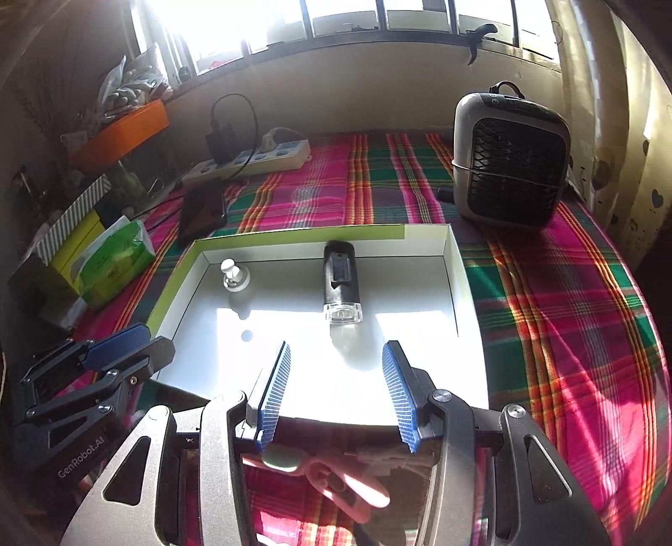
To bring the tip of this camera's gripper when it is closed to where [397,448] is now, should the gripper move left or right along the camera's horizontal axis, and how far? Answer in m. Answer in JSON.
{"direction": "right", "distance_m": 0.035}

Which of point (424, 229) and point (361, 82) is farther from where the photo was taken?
point (361, 82)

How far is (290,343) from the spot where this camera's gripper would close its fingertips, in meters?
0.07

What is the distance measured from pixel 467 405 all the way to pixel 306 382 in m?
0.12

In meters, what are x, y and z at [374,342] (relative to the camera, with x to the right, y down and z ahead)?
(0.028, 0.042, 0.174)

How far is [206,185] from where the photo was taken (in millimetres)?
392

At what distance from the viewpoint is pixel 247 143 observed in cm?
50.5

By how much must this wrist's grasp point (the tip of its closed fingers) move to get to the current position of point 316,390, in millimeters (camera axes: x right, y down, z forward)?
(-13, 35, 29)

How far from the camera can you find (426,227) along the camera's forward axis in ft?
0.63

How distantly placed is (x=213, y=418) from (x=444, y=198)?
11.64 inches

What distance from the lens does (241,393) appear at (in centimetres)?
7.8

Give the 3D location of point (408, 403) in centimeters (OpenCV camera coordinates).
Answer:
(2.4, 4.0, 7.6)

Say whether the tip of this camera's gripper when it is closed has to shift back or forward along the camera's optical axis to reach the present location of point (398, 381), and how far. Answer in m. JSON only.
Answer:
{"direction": "back", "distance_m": 0.039}

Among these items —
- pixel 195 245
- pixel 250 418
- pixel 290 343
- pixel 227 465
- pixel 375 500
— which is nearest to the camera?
pixel 227 465

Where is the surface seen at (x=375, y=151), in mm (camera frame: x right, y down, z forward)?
(68, -214, 386)

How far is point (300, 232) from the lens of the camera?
0.21 metres

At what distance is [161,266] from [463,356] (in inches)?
13.54

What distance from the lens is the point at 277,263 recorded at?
0.24 m

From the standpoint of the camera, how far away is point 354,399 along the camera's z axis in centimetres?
15.1

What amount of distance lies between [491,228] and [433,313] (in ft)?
0.42

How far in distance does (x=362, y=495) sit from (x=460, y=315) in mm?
129

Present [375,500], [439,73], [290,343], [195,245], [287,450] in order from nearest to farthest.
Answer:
[375,500] < [287,450] < [290,343] < [195,245] < [439,73]

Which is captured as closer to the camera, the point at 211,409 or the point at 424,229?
the point at 211,409

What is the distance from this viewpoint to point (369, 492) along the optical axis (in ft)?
0.32

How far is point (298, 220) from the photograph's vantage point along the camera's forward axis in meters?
0.28

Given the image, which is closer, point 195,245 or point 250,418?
point 250,418

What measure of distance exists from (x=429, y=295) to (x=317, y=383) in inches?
4.17
